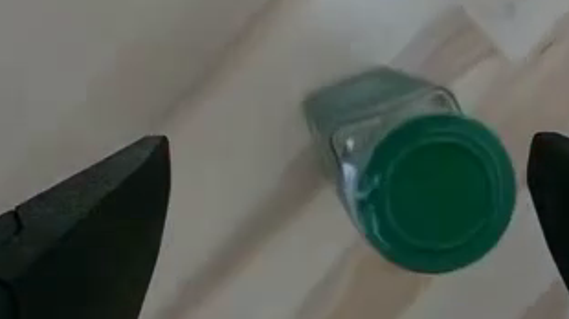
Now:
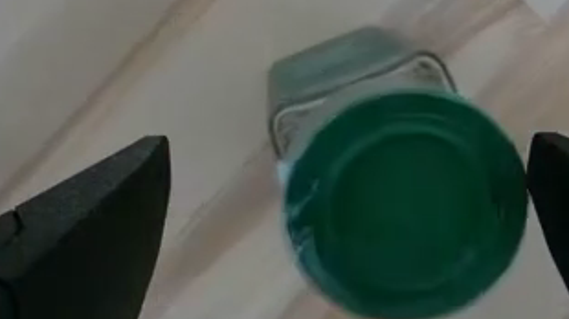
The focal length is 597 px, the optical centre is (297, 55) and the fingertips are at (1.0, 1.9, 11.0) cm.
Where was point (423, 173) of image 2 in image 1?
[449, 169]
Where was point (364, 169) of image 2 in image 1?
[407, 168]
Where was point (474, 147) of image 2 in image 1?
[485, 152]
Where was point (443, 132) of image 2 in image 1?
[463, 142]
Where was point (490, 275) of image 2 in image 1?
[492, 239]
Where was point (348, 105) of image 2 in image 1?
[399, 123]
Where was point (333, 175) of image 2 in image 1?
[389, 171]
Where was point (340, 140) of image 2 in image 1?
[393, 148]
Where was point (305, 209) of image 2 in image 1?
[371, 194]
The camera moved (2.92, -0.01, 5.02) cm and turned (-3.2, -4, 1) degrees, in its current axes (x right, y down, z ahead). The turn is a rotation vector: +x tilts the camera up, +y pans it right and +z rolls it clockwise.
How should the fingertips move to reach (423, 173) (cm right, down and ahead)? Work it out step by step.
In image 1: (449, 169)
Lens distortion: small
Corrected for the turn = (449, 169) rotated by (3.2, 4, -1) degrees = (494, 134)
Parallax in x = 494 - 423 = 71 px
Pixels from centre = 494 - 297 = 197 px
Depth = (focal length * move right - pixels from centre * move ahead) / parallax = (597 * 2.92 - 197 * 5.02) / 71 = (1743.24 - 988.94) / 71 = 754.3 / 71 = 10.6 cm
Right of the camera = (x - centre x) * depth / focal length = (423 - 297) * 10.6 / 597 = 2.2 cm
Down from the camera = (y - centre y) * depth / focal length = (173 - 55) * 10.6 / 597 = 2.1 cm
Offset = (right, down, depth) - fingertips = (2.2, 2.1, 10.6) - (1.0, 1.9, 11.0) = (1.2, 0.2, -0.4) cm
Would the fingertips close on that exact spot? yes
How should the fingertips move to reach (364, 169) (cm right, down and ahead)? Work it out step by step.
In image 1: (407, 168)
Lens distortion: small
Corrected for the turn = (407, 168) rotated by (3.2, 4, -1) degrees = (451, 133)
Parallax in x = 451 - 364 = 87 px
Pixels from centre = 451 - 297 = 154 px
Depth = (focal length * move right - pixels from centre * move ahead) / parallax = (597 * 2.92 - 154 * 5.02) / 87 = (1743.24 - 773.08) / 87 = 970.16 / 87 = 11.2 cm
Right of the camera = (x - centre x) * depth / focal length = (364 - 297) * 11.2 / 597 = 1.3 cm
Down from the camera = (y - centre y) * depth / focal length = (169 - 55) * 11.2 / 597 = 2.1 cm
Offset = (right, down, depth) - fingertips = (1.3, 2.1, 11.2) - (1.0, 1.9, 11.0) = (0.3, 0.2, 0.2) cm
Would the fingertips close on that exact spot? yes
